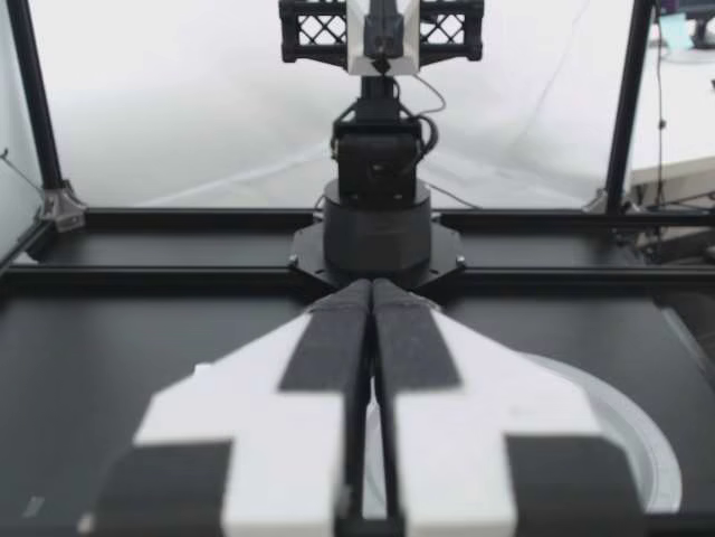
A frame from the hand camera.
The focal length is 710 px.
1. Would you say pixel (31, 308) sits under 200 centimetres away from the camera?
yes
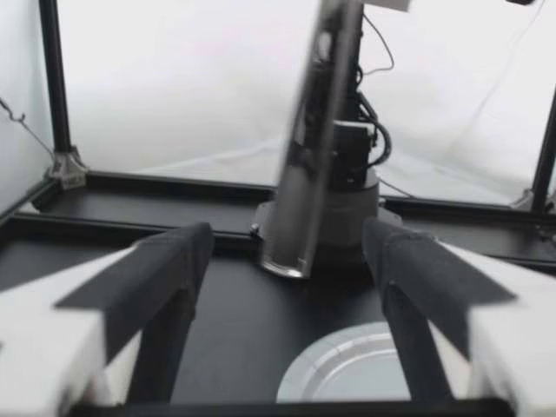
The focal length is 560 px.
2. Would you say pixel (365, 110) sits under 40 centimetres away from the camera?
no
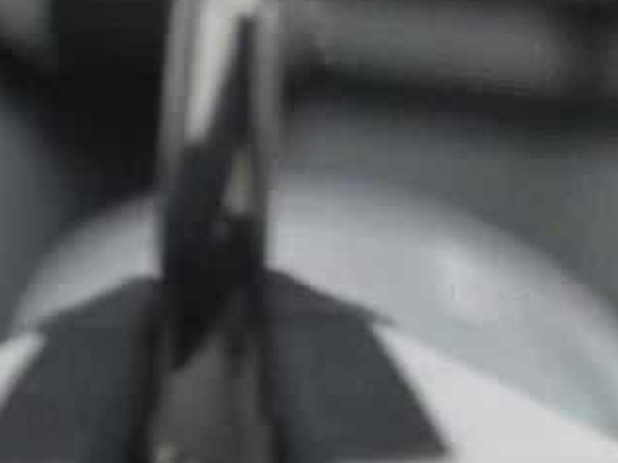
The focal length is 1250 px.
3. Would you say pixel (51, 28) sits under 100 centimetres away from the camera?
yes
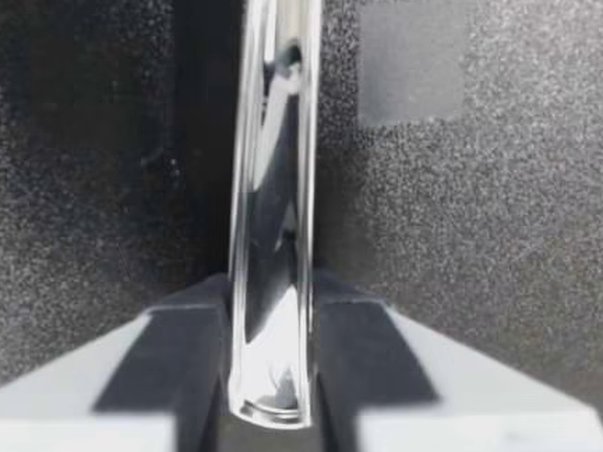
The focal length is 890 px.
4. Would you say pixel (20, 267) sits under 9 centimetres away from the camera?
no
